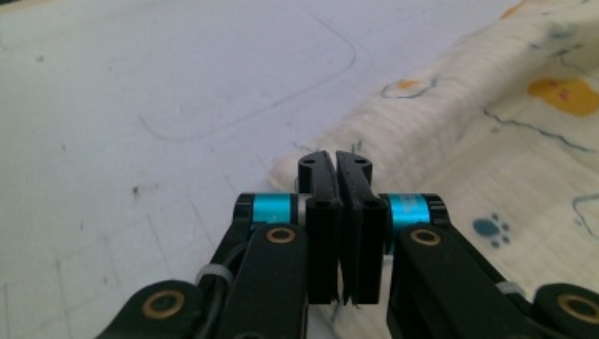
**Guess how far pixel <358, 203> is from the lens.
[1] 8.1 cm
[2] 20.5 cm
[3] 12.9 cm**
1

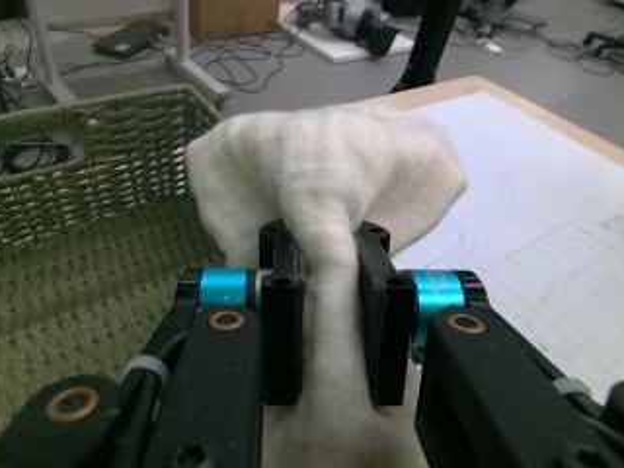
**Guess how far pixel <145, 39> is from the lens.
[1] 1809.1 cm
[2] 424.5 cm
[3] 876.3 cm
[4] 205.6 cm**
4

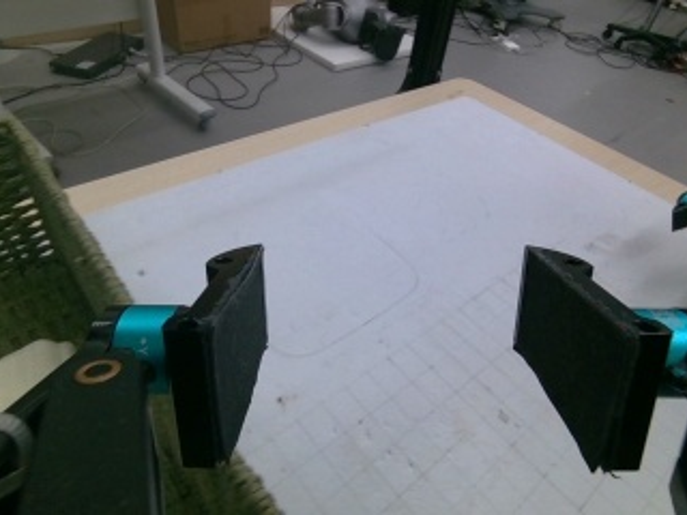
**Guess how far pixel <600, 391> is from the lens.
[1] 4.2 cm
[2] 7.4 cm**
2

